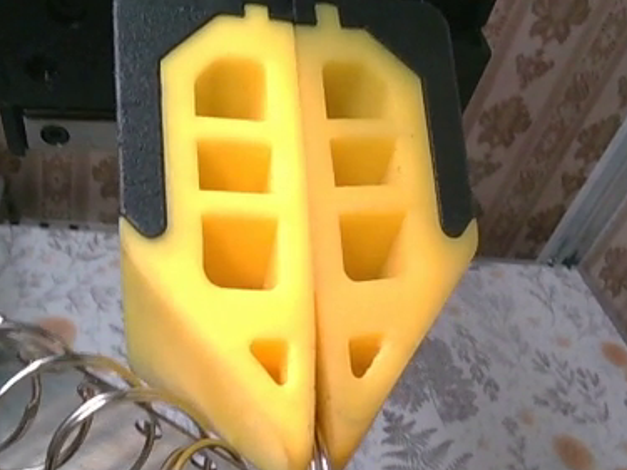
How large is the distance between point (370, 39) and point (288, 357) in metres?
0.051

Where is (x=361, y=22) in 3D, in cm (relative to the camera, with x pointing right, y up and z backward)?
(0.8, 3.3, -10.4)

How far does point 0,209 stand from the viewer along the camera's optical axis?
68.4cm

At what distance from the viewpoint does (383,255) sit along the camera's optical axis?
100 millimetres

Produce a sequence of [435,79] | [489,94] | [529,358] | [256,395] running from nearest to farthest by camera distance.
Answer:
[256,395] → [435,79] → [529,358] → [489,94]

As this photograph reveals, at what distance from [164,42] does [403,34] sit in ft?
0.122

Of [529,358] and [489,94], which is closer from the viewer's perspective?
[529,358]

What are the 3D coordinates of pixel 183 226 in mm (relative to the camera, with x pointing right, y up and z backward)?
(-17, 1, -86)

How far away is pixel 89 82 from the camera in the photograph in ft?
0.422

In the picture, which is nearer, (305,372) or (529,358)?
(305,372)

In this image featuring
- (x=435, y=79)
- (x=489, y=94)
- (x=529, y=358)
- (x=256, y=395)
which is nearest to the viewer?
(x=256, y=395)

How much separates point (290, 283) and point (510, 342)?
2.227 feet

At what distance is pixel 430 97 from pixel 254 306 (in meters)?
0.044

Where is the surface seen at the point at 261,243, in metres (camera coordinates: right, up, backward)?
(-0.007, -0.001, -0.092)

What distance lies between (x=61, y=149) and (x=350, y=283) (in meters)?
0.087

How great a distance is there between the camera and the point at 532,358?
70.5cm

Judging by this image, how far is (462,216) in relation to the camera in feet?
0.318

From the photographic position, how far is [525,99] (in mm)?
769

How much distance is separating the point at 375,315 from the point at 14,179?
2.339 feet

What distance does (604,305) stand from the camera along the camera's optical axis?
0.825 meters

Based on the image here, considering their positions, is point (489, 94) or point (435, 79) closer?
point (435, 79)

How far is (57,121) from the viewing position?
0.449ft

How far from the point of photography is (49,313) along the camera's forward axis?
58.6cm
